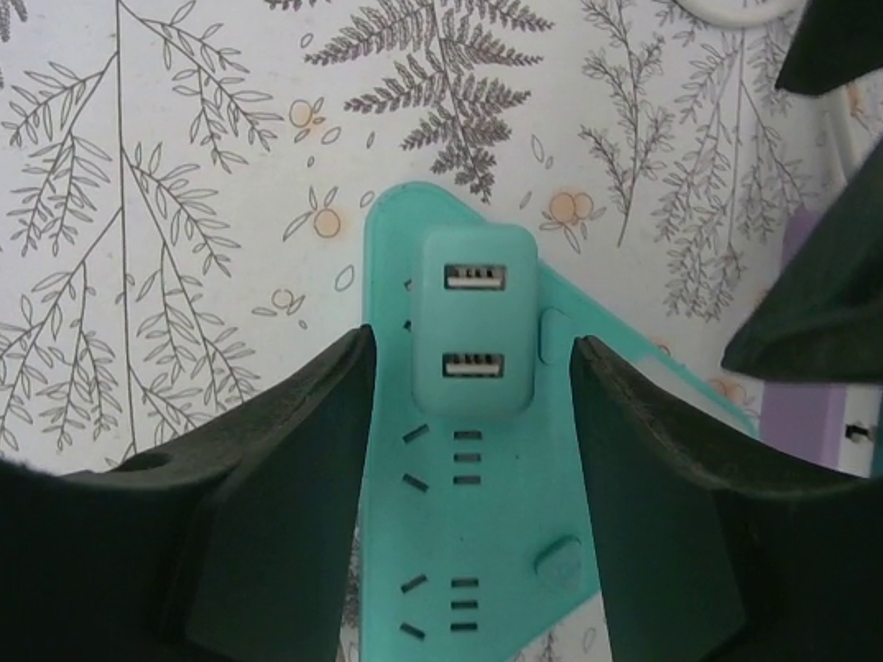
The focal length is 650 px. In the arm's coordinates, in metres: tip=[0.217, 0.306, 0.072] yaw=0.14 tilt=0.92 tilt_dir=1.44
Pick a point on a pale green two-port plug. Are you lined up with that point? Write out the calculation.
Pale green two-port plug: pixel (474, 326)
Spot straight below the gripper: (467, 346)
Offset right in the picture ≈ 0.002 m
Offset up in the picture ≈ 0.005 m
Picture right, in the arm's axes = (cos(yaw), sin(yaw)) = (cos(0.14), sin(0.14)) = (0.990, 0.140)
Picture up, in the arm's axes = (-sin(yaw), cos(yaw)) = (-0.140, 0.990)
Move = offset right · picture right + offset up · picture up = 0.002 · (0.990, 0.140) + 0.005 · (-0.140, 0.990) = (0.001, 0.005) m
Target = tip + move = (0.217, 0.306) + (0.001, 0.005) = (0.218, 0.311) m
Length of the move = √(0.001² + 0.005²) = 0.005 m
Lined up (within 0.02 m)? 0.005 < 0.02, so yes
